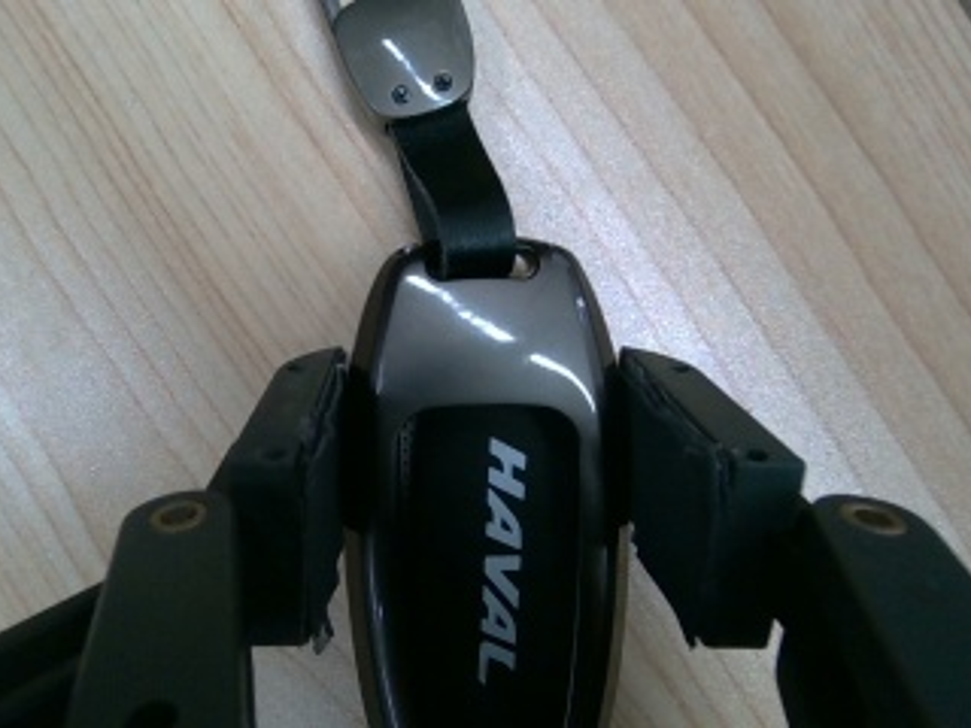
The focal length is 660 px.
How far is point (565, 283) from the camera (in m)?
0.080
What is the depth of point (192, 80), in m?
0.110
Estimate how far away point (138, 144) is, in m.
0.111
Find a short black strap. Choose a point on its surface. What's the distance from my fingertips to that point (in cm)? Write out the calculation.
Where the fingertips would meet: pixel (478, 401), depth: about 11.2 cm
Short black strap: pixel (453, 180), depth: about 8.2 cm
Forward = object depth - fingertip depth = 8.2 - 11.2 = -3.0 cm
Right of the fingertips: about -0.5 cm
Down from the fingertips: about -2.9 cm
Total distance = sqrt(forward^2 + right^2 + down^2) = sqrt((-3.0)^2 + (-0.5)^2 + (-2.9)^2) = 4.2 cm
